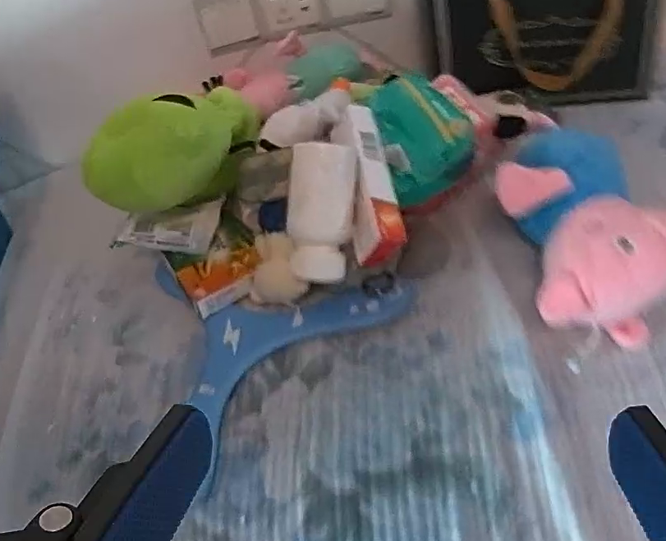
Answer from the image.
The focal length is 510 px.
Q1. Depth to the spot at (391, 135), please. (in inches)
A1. 17.0 inches.

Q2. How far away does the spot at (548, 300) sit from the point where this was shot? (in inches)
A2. 12.8 inches.

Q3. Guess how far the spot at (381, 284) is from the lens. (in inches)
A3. 16.5 inches.

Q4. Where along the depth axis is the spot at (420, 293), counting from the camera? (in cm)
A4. 42.0 centimetres.

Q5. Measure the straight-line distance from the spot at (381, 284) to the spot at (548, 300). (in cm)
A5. 14.3 centimetres.

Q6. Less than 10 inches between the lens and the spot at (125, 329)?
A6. Nope.

